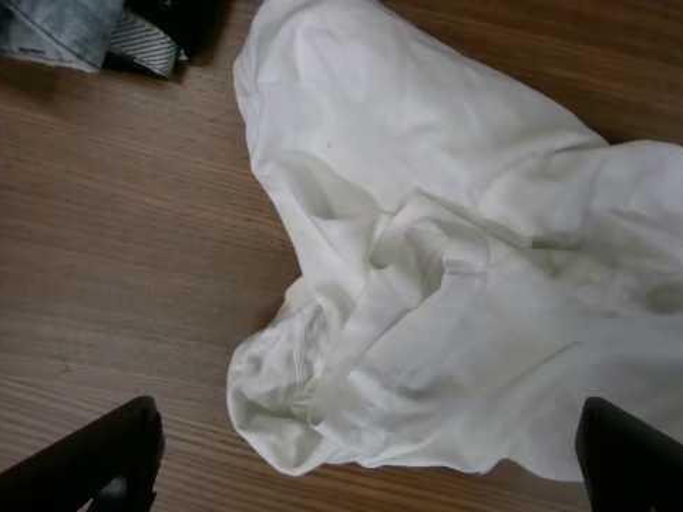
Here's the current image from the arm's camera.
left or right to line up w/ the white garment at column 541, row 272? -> Looks like right.
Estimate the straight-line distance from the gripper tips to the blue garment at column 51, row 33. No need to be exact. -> I'd put it at 20 cm.
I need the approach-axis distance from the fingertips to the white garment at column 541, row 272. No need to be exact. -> Around 13 cm forward.
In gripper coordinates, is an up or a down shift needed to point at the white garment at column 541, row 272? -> Move down.
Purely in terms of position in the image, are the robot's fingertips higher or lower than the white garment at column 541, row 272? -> The robot's fingertips are lower in the image.
